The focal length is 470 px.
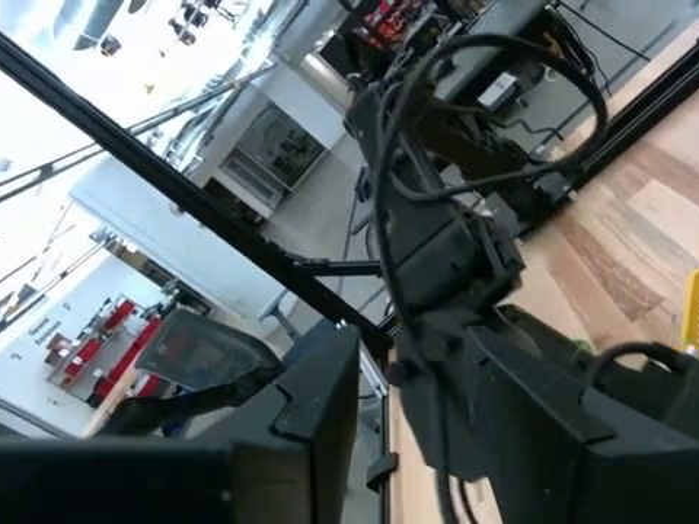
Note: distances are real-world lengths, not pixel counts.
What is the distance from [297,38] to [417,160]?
5309mm

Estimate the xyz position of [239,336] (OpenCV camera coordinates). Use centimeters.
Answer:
(-51.3, 35.3, 224.1)

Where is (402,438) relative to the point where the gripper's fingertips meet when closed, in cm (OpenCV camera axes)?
(6.1, 23.0, 55.1)

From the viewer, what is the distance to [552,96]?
315.6 cm

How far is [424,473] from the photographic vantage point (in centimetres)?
57.9

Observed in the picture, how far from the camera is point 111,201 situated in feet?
13.516

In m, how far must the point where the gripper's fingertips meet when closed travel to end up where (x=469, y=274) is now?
0.186

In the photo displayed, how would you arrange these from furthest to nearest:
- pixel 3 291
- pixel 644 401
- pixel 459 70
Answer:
pixel 3 291
pixel 459 70
pixel 644 401

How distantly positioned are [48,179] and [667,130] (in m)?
3.872

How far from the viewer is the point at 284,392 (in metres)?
0.072

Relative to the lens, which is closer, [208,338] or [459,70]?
[459,70]

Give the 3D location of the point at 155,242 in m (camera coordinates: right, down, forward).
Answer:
(-1.709, -0.173, 4.231)

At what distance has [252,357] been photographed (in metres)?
2.157

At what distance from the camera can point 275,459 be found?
48 mm

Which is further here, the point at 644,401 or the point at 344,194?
the point at 344,194

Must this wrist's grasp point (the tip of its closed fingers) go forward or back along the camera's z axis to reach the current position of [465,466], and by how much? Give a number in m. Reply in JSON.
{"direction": "forward", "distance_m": 0.103}

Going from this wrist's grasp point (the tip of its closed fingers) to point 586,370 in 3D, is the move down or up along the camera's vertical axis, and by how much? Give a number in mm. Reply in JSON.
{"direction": "down", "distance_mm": 39}

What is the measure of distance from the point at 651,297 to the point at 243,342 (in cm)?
193.9

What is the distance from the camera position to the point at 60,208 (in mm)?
4937

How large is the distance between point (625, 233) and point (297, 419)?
2.016 ft

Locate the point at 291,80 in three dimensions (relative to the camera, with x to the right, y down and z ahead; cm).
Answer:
(-62.9, -200.9, 526.0)

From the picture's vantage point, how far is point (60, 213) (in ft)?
16.275

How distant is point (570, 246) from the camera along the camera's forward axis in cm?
63.6

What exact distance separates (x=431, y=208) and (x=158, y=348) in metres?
1.795

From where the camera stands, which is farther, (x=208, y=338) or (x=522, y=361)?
(x=208, y=338)

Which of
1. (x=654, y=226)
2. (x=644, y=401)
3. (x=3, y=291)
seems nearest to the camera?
(x=644, y=401)

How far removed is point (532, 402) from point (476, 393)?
0.026m
